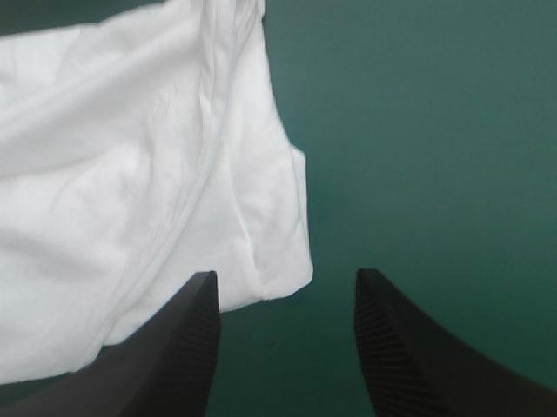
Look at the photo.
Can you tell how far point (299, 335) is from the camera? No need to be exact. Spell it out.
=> twenty-seven centimetres
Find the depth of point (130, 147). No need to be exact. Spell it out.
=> twenty-six centimetres
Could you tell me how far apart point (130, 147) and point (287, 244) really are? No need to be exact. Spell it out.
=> eleven centimetres
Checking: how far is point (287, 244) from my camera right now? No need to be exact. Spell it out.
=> twenty-six centimetres
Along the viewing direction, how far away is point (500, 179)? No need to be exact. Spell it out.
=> twenty-seven centimetres
